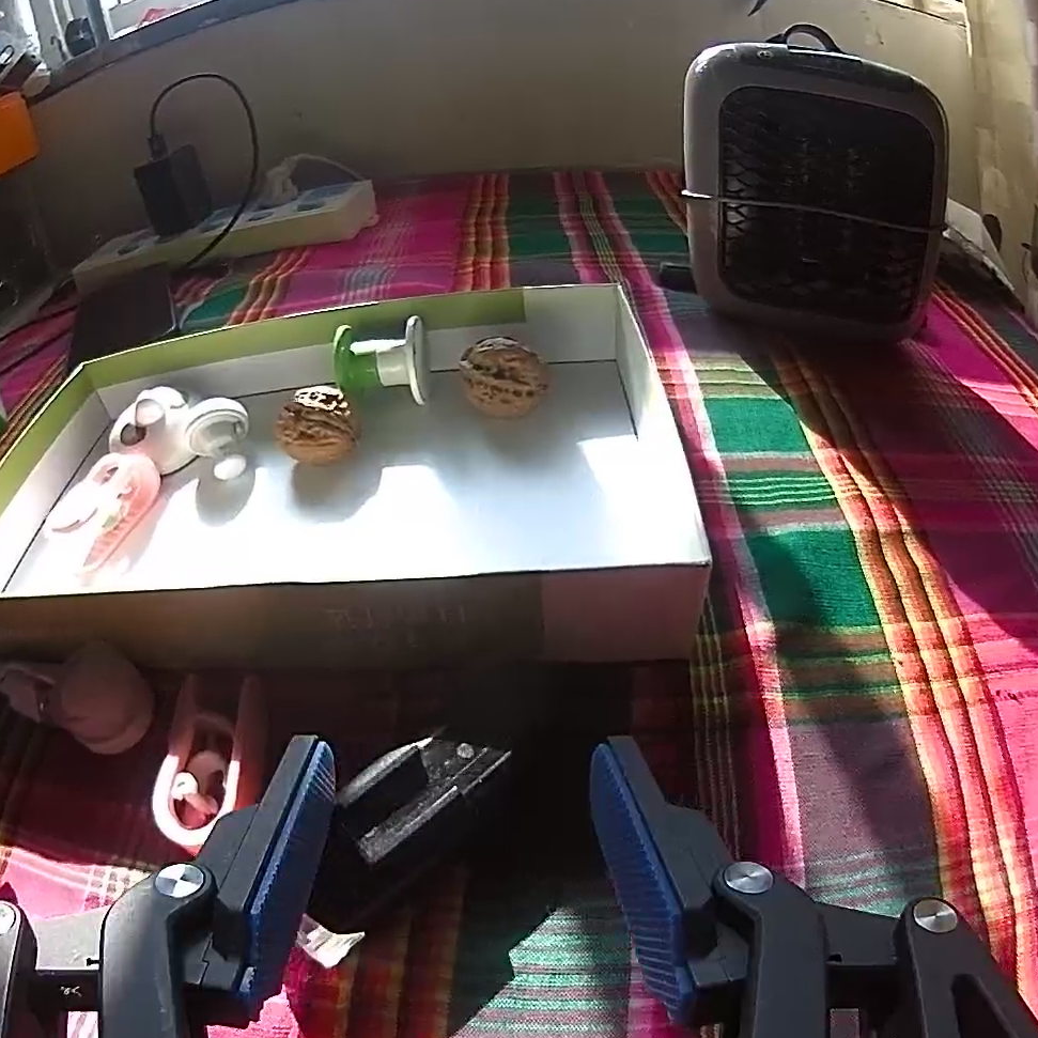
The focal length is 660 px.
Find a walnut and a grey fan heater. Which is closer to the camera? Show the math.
Walnut: at (505, 378), depth ~ 21.8 cm
Grey fan heater: at (814, 152), depth ~ 19.1 cm
Compare the depths: 19.1 < 21.8
Closer to the camera: grey fan heater
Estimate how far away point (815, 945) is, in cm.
6.2
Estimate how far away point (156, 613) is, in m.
0.155
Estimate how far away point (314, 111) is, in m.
0.452
